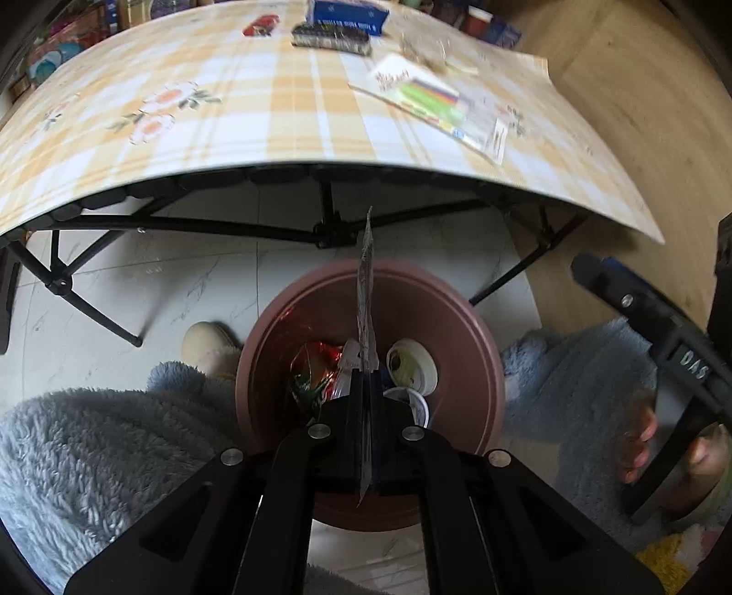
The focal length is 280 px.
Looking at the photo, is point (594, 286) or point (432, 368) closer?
point (594, 286)

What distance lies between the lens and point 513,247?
0.836 meters

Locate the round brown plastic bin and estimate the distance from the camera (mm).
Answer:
(457, 329), 306 mm

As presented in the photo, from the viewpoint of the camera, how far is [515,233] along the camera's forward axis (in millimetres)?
828

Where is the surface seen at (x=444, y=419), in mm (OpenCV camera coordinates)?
(106, 154, 343)

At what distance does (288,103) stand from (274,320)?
175 mm

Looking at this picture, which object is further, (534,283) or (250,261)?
(534,283)

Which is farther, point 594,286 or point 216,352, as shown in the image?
point 216,352

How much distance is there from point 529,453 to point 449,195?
0.814 m

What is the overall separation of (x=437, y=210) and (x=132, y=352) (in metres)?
0.659

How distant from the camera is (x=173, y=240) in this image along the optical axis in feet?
1.889

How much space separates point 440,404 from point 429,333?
4.11 inches

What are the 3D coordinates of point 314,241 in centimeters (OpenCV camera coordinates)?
(-5.6, -7.0, 30.9)

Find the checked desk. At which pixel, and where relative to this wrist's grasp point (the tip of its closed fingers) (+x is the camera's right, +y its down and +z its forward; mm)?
(257,115), offset (-54, -131, -18)

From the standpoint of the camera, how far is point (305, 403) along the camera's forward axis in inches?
13.61

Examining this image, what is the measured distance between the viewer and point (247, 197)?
2.192 ft

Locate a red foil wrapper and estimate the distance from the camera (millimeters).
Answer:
[315,365], 346 millimeters

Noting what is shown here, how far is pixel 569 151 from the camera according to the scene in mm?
217

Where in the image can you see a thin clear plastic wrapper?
(366, 293)

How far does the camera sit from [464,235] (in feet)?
2.592

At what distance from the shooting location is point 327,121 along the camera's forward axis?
121 mm
